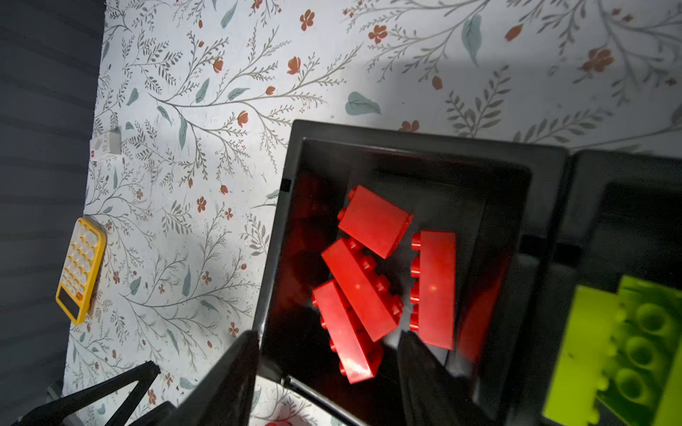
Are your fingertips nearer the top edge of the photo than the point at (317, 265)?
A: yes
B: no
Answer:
B: no
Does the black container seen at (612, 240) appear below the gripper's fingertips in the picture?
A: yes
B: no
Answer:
B: no
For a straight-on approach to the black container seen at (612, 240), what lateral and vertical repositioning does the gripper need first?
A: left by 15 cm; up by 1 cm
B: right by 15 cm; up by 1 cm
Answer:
B: right by 15 cm; up by 1 cm
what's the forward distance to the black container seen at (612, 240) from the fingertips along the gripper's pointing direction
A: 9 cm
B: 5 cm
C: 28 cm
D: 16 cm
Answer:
B: 5 cm
